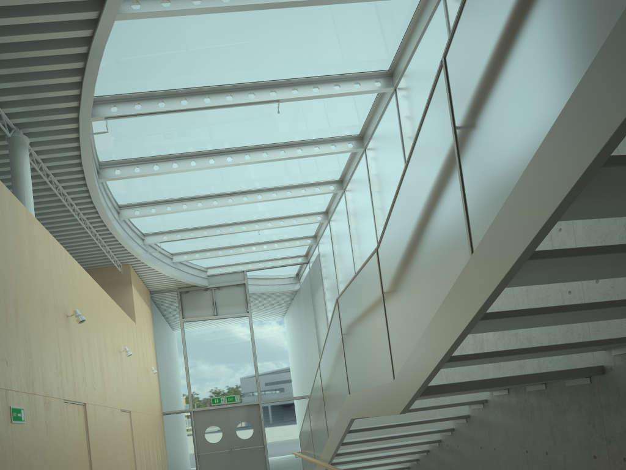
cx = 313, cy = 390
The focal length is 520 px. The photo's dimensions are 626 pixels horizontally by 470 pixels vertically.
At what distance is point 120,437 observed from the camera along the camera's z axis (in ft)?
29.6

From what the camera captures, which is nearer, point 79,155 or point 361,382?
point 361,382

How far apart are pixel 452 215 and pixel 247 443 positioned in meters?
13.0

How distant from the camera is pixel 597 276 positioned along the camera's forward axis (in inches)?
106

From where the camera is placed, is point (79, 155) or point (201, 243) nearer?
point (79, 155)

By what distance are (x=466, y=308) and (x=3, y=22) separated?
4.97 m

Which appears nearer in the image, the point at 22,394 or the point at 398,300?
the point at 398,300

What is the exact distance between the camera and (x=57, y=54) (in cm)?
511

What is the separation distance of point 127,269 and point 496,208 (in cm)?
1127

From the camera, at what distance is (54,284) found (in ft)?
20.8

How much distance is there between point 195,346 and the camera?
49.5 feet

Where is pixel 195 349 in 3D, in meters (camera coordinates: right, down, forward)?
(-3.40, -1.19, 15.08)

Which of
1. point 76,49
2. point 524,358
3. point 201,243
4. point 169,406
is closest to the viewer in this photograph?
point 524,358

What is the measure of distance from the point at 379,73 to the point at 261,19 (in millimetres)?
2087

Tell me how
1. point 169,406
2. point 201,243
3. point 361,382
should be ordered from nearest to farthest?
point 361,382 < point 201,243 < point 169,406

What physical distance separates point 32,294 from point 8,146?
2.02 metres

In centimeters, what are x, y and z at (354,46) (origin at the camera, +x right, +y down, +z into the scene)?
(53, -438, 661)

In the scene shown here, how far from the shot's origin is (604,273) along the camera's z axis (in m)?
2.65

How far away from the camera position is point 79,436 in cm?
676

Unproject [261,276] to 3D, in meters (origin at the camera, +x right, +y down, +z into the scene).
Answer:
(-1.53, -3.41, 15.53)

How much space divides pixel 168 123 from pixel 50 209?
8.40 feet

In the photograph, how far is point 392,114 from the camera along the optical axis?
7564 mm

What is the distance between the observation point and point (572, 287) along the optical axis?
4.09 metres
